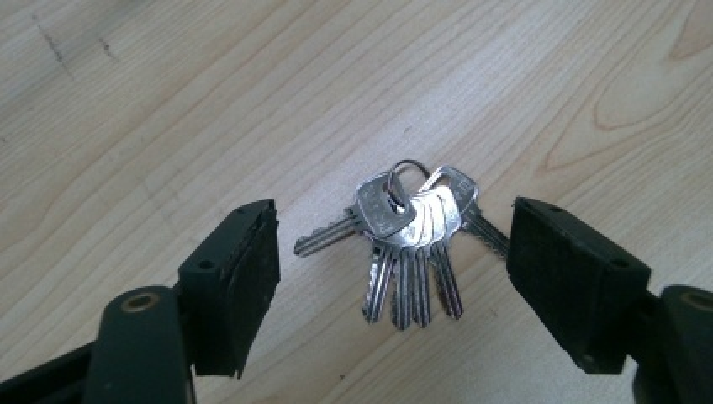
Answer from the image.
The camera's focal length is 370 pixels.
Could you estimate how far the spot at pixel column 370, row 46 is from the camera?
1) 16 centimetres 2) 60 centimetres 3) 8 centimetres 4) 31 centimetres
1) 16 centimetres
Guess how far the spot at pixel column 111, row 249 is from the lens.
1) 4 centimetres 2) 8 centimetres 3) 16 centimetres
3) 16 centimetres
For the spot at pixel column 222, row 135 and the spot at pixel column 651, row 330, how much farther from the camera is the first?
1) 5 centimetres 2) 19 centimetres 3) 38 centimetres 4) 9 centimetres
4) 9 centimetres
